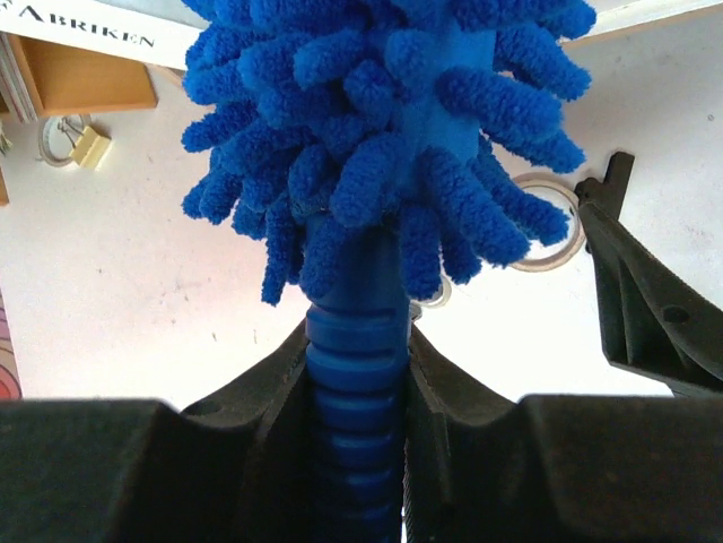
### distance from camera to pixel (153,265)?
About 57.6 centimeters

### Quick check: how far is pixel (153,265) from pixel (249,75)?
About 55.4 centimeters

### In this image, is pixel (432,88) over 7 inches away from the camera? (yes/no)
No

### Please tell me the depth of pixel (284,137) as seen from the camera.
About 9.1 centimeters

